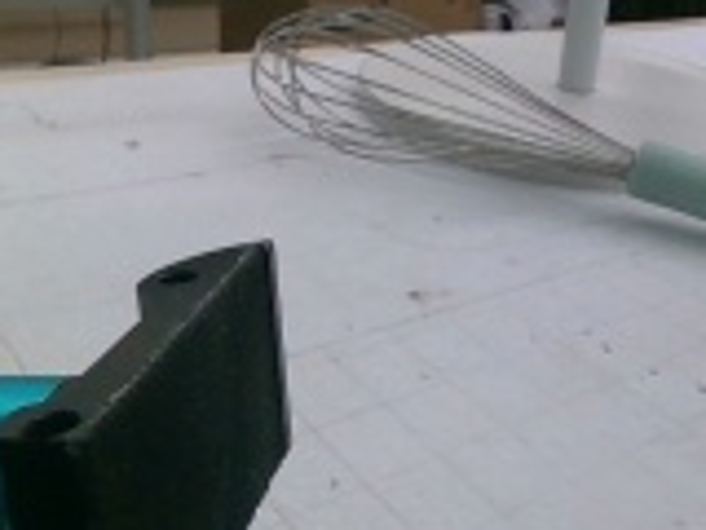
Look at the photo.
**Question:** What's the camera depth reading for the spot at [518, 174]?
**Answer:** 38.2 centimetres

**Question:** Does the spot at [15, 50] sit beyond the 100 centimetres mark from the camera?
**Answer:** yes

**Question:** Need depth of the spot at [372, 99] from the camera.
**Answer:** 43.5 centimetres

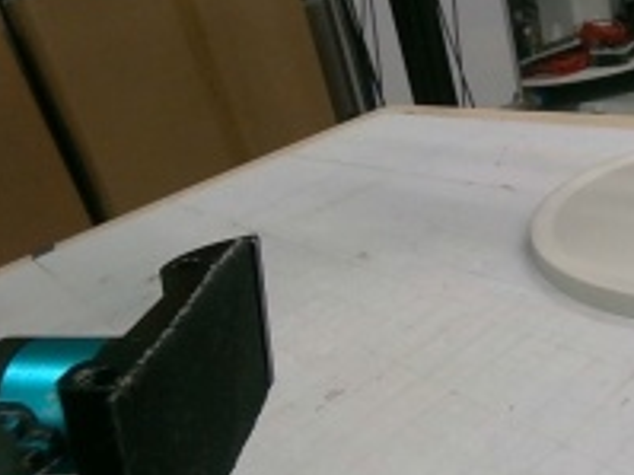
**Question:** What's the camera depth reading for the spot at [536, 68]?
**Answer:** 292.5 centimetres

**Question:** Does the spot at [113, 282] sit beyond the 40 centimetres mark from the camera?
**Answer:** yes

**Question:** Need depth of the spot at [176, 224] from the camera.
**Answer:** 62.3 centimetres

